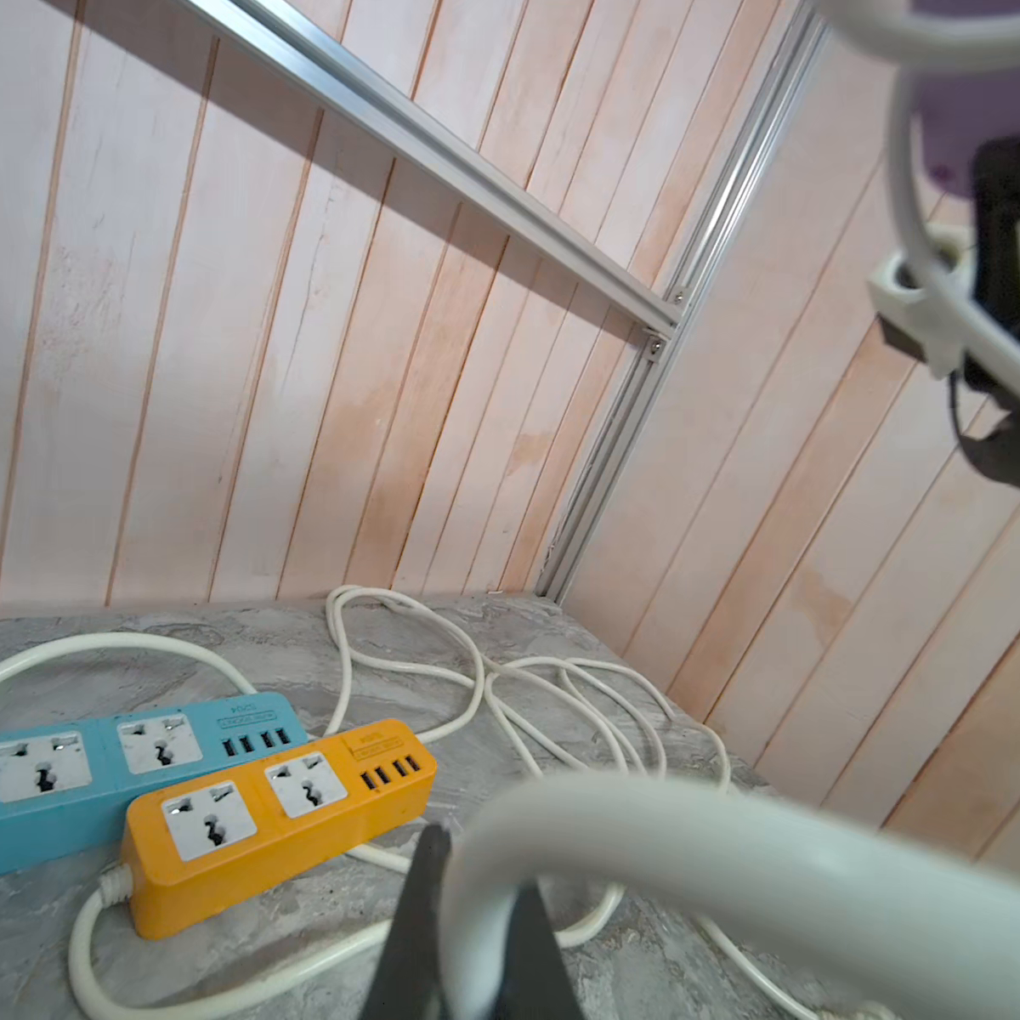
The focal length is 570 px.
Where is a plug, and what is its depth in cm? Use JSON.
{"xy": [320, 798], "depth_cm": 29.6}
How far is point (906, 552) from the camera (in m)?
0.57
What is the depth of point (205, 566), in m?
0.49
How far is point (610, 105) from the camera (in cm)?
55.4
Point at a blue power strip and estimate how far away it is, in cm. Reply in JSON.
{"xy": [48, 784], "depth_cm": 25.9}
